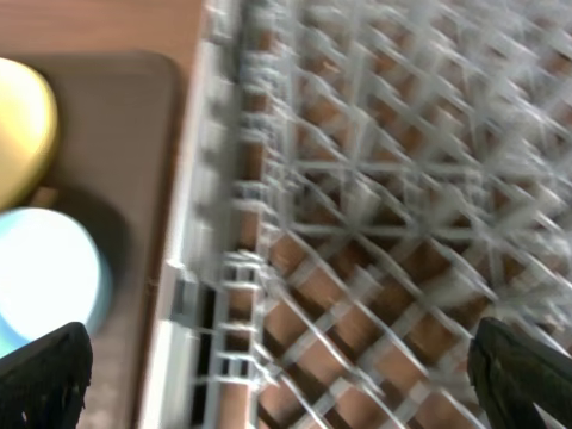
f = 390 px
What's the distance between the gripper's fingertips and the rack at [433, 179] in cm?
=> Roughly 26.4 centimetres
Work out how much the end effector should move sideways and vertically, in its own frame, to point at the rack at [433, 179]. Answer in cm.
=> 12.8 centimetres to the right, 3.5 centimetres down
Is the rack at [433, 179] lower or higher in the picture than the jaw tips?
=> Higher
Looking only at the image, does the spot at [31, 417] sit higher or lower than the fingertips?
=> Lower
